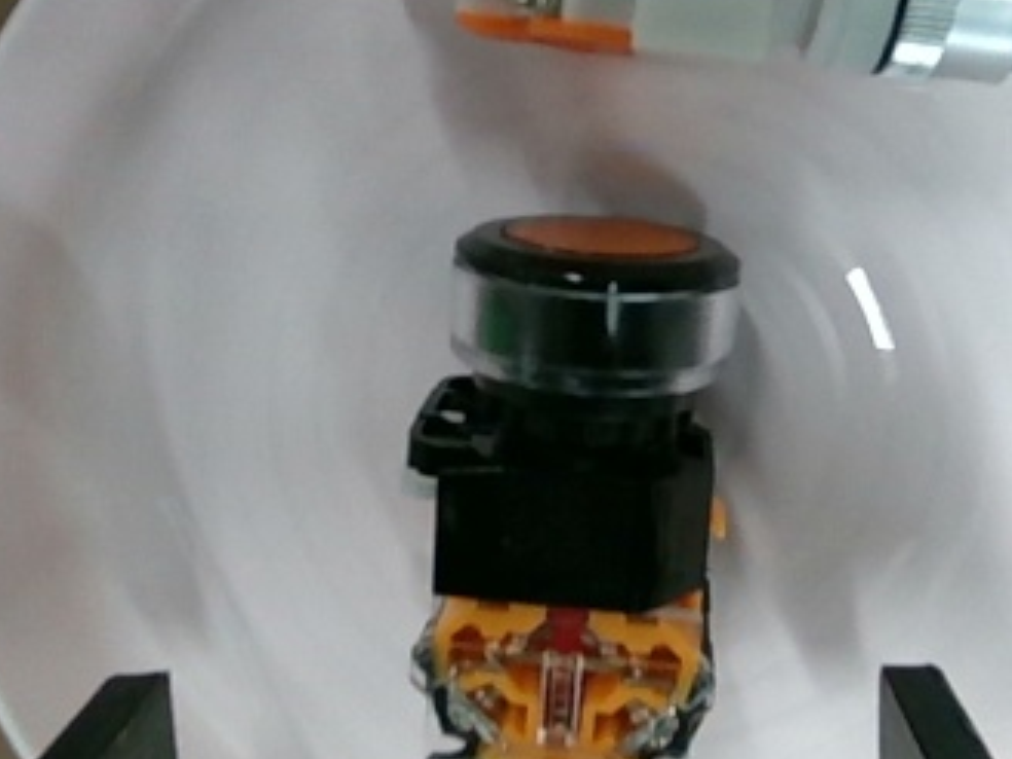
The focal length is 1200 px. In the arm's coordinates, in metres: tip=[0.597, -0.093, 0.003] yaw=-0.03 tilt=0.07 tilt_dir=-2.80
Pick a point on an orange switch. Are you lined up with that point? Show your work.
Orange switch: pixel (572, 498)
Where the gripper would land: (526, 689)
Offset right in the image ~ 0.008 m
Offset up in the image ~ 0.034 m
Image right, in the arm's axes = (cos(yaw), sin(yaw)) = (cos(-0.03), sin(-0.03)) = (1.000, -0.030)
Image up, in the arm's axes = (-sin(yaw), cos(yaw)) = (0.030, 1.000)
Move = offset right * image right + offset up * image up = 0.008 * (1.000, -0.030) + 0.034 * (0.030, 1.000) = (0.009, 0.034) m
Goal = tip + move = (0.597, -0.093) + (0.009, 0.034) = (0.606, -0.059) m
Length of the move = sqrt(0.009**2 + 0.034**2) = 0.035 m
Lined up (within 0.02 m)? 0.035 >= 0.02, so no
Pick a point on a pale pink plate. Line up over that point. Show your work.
Pale pink plate: pixel (103, 217)
Where the gripper would land: (526, 689)
Offset right in the image ~ -0.057 m
Offset up in the image ~ 0.065 m
Image right, in the arm's axes = (cos(yaw), sin(yaw)) = (cos(-0.03), sin(-0.03)) = (1.000, -0.030)
Image up, in the arm's axes = (-sin(yaw), cos(yaw)) = (0.030, 1.000)
Move = offset right * image right + offset up * image up = -0.057 * (1.000, -0.030) + 0.065 * (0.030, 1.000) = (-0.055, 0.067) m
Goal = tip + move = (0.597, -0.093) + (-0.055, 0.067) = (0.542, -0.026) m
Length of the move = sqrt((-0.055)**2 + 0.067**2) = 0.087 m
Lined up already (within 0.02 m)? 0.087 >= 0.02, so no
